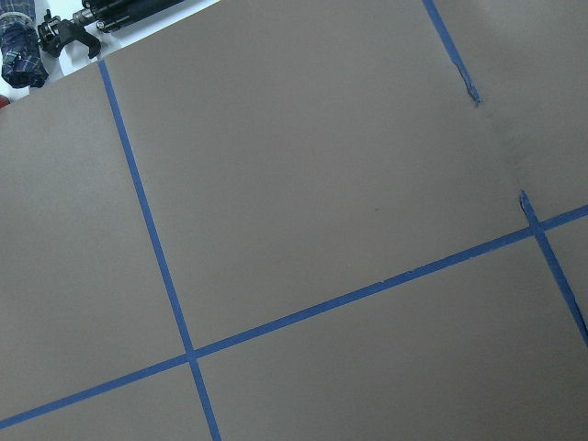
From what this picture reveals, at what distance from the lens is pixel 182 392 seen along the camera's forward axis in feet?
1.620

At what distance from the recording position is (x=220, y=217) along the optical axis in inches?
20.06

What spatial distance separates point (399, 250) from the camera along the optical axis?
1.528 ft

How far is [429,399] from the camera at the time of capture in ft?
1.453

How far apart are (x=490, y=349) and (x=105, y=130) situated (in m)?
0.523

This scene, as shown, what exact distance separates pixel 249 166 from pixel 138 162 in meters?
0.147

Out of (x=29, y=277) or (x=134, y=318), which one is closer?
(x=134, y=318)

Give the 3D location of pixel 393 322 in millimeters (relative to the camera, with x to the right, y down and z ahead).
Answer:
(106, 106, 458)

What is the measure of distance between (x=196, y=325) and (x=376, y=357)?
208mm

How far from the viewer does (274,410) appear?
47.2 centimetres

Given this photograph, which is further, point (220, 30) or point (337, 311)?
point (220, 30)

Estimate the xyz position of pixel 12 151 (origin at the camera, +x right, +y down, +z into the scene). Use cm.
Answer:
(-38.3, -9.8, 57.7)

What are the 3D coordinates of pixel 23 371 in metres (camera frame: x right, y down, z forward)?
(-0.341, 0.187, 0.535)

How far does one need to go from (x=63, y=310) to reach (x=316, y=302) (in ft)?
1.048

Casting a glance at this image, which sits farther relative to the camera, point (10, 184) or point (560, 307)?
point (10, 184)

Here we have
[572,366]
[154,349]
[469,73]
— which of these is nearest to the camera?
[572,366]

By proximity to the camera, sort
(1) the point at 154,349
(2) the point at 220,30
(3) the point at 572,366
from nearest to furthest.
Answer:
(3) the point at 572,366 < (1) the point at 154,349 < (2) the point at 220,30

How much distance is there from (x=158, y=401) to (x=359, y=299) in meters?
0.263

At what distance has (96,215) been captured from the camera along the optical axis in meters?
0.541

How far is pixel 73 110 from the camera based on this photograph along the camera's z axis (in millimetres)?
566

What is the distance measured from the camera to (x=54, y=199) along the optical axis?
21.88 inches

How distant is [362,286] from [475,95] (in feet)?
0.801

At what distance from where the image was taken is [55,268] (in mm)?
543
